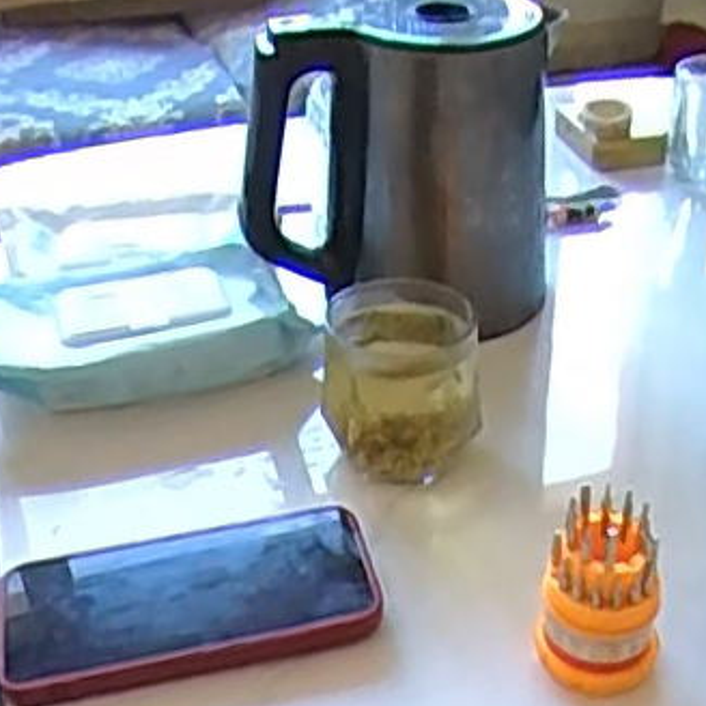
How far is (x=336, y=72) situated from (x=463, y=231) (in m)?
0.116

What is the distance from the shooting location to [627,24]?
2.588 m

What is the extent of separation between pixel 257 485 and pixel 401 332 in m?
0.110

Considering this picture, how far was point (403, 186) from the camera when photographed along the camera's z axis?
0.700 meters

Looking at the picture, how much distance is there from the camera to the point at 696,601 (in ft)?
1.756

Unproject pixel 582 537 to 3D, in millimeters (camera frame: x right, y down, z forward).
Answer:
(92, 74, 480)

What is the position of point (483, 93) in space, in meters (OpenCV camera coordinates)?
(0.074, -0.148, 0.678)

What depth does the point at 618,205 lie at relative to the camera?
91.9 centimetres

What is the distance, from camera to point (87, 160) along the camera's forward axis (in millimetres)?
990

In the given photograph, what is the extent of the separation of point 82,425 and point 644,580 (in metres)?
0.335

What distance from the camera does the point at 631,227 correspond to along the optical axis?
930 mm

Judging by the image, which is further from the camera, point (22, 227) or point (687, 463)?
point (22, 227)

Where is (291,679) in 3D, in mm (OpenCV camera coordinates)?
(-26, 137, 507)

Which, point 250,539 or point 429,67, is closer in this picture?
point 250,539

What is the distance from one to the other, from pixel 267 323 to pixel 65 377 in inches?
4.49

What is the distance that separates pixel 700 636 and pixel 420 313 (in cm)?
21.5

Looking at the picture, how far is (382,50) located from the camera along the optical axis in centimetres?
66.2

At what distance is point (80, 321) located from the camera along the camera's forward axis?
68.5cm

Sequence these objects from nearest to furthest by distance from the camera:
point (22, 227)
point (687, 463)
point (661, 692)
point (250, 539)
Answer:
point (661, 692) → point (250, 539) → point (687, 463) → point (22, 227)

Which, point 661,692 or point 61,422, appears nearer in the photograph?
point 661,692

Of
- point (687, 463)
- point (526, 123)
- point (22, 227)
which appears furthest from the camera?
point (22, 227)

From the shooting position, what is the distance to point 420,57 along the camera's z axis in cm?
66.9

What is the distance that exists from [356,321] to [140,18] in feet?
3.753
